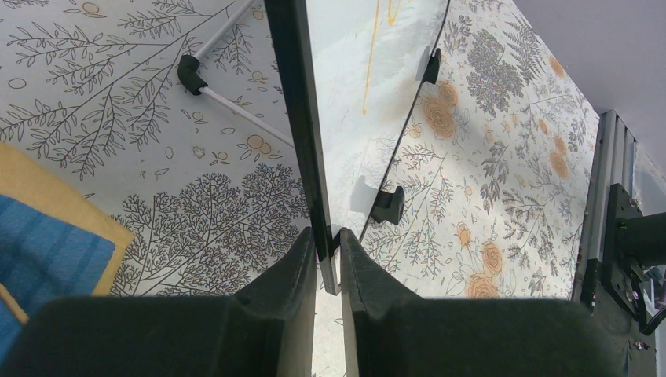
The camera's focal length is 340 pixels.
How far is the whiteboard near x=373, y=37 from my fingertips?
Answer: 8.2 cm
